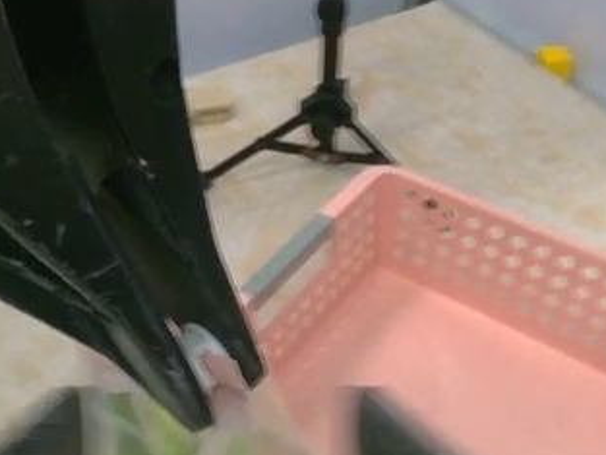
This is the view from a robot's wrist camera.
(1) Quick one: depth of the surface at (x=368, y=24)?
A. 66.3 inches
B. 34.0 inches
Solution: B
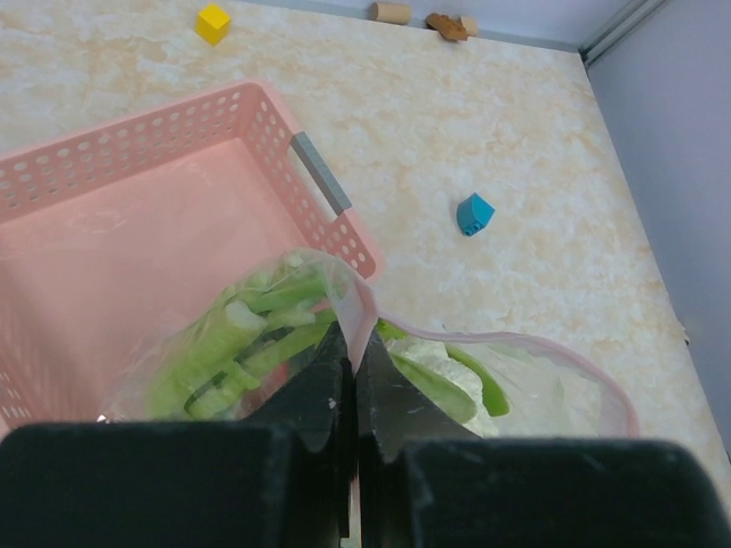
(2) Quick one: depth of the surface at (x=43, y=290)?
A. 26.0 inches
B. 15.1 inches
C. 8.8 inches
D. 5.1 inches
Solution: B
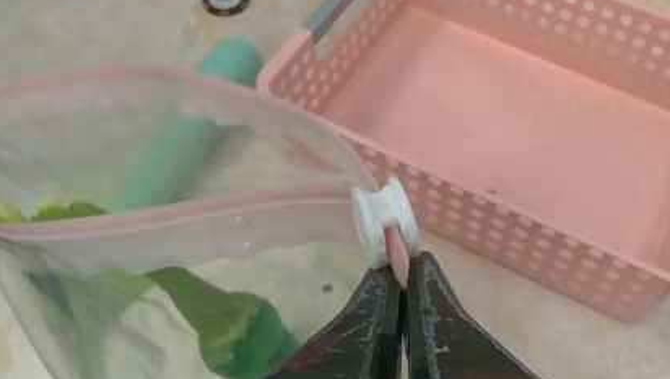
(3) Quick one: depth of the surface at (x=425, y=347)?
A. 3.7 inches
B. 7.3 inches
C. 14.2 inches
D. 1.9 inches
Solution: A
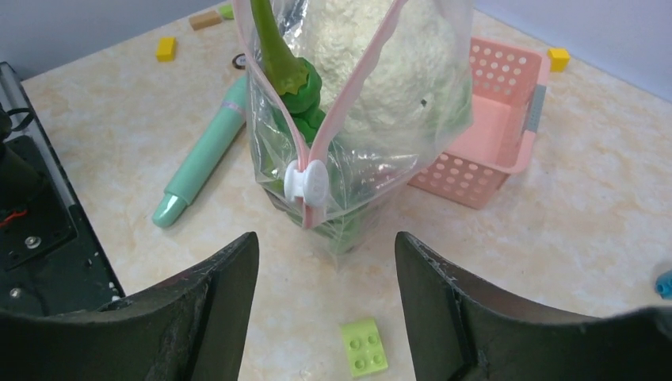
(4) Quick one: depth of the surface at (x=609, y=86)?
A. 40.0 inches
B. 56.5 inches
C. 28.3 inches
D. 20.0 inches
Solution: D
